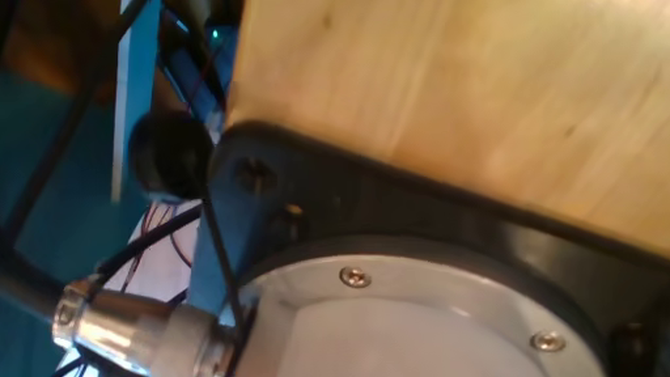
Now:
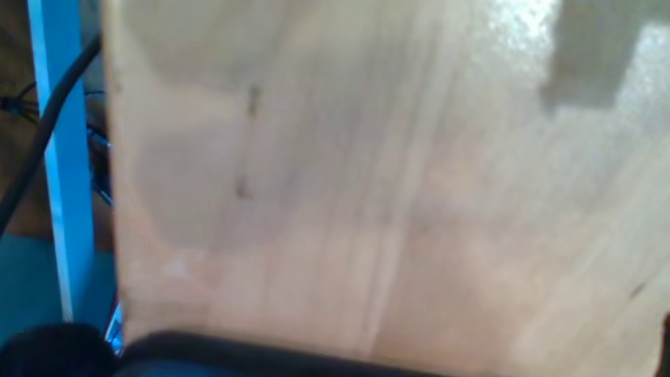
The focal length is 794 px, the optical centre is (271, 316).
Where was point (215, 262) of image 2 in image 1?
[300, 72]
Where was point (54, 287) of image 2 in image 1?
[107, 150]
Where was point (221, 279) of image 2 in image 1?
[302, 86]
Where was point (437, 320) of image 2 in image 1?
[439, 136]
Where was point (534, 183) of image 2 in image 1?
[513, 44]
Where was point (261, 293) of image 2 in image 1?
[326, 100]
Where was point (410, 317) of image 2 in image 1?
[422, 132]
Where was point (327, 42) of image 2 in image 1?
out of view
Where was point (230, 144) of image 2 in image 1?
out of view
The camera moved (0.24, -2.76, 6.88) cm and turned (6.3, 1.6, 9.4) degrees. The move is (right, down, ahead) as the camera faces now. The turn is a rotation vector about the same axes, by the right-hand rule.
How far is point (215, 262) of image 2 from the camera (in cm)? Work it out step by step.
In image 1: (300, 72)
Lens distortion: small
With the camera's turn undone = (300, 72) rotated by (-6.3, -1.6, -9.4) degrees = (245, 165)
Parallax in y = 165 - 262 = -97 px
Pixels from centre = 165 - 316 = -151 px
Depth = (focal length * move down - pixels from centre * move ahead) / parallax = (794 * (-2.76) - (-151) * 6.88) / (-97) = (-2191.44 - (-1038.88)) / (-97) = -1152.56 / (-97) = 11.9 cm
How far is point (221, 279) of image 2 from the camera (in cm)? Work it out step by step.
In image 1: (302, 86)
Lens distortion: small
With the camera's turn undone = (302, 86) rotated by (-6.3, -1.6, -9.4) degrees = (249, 178)
Parallax in y = 178 - 279 = -101 px
Pixels from centre = 178 - 316 = -138 px
Depth = (focal length * move down - pixels from centre * move ahead) / parallax = (794 * (-2.76) - (-138) * 6.88) / (-101) = (-2191.44 - (-949.44)) / (-101) = -1242 / (-101) = 12.3 cm
